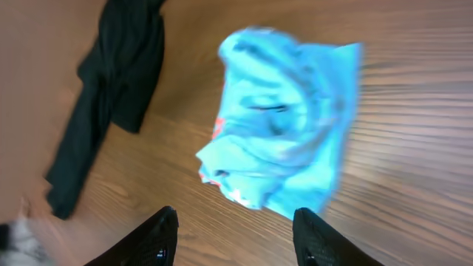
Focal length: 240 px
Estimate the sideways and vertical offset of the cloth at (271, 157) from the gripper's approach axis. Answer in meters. Go 0.036 m to the right and 0.049 m down.
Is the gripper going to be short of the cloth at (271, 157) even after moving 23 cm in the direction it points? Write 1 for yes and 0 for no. 0
